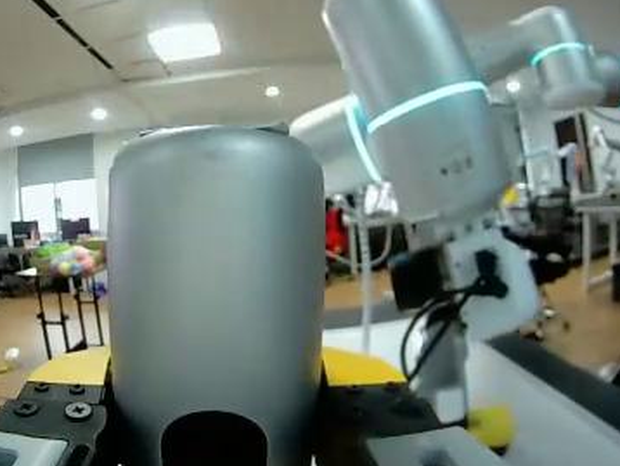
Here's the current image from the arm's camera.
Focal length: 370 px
The actual distance between the spot at pixel (217,11) and the spot at pixel (371,82) is close to 2.89 meters.
Depth-wise, of the spot at pixel (155,92) and the spot at pixel (125,4), the nearer is the spot at pixel (125,4).
Between the spot at pixel (444,196) and the spot at pixel (71,343), the nearer to the camera turns out to be the spot at pixel (444,196).
The spot at pixel (217,11) sits 2.49 meters from the camera.
